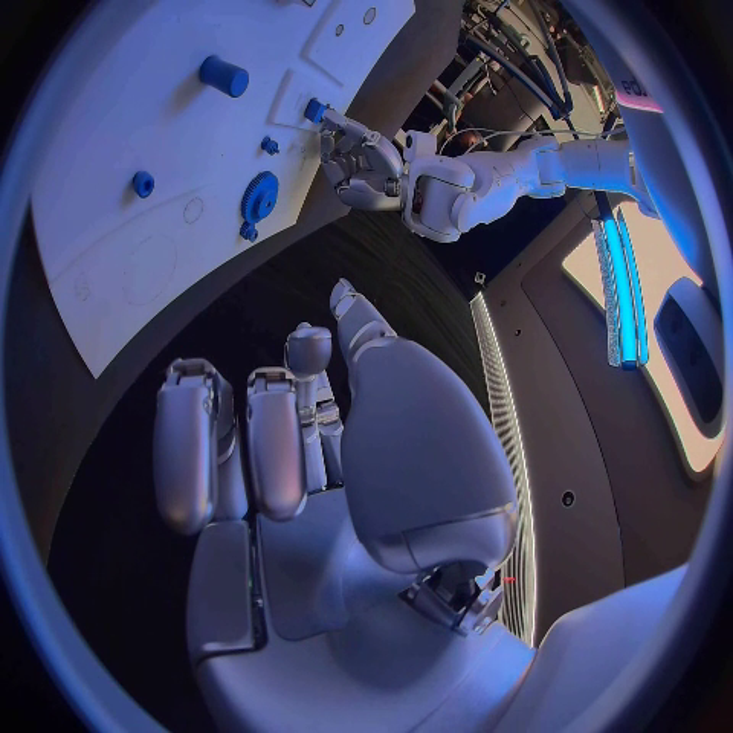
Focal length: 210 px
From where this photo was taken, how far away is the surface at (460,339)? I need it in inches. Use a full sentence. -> The surface at (460,339) sits 76in from the camera.
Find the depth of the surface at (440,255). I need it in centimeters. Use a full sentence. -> Seen from the camera, the surface at (440,255) lies at a depth of 250cm.
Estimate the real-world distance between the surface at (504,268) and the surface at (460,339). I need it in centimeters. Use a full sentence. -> The distance from the surface at (504,268) to the surface at (460,339) is 170cm.
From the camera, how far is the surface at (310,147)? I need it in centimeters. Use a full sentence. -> The surface at (310,147) sits 25cm from the camera.
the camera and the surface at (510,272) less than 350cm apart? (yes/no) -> yes
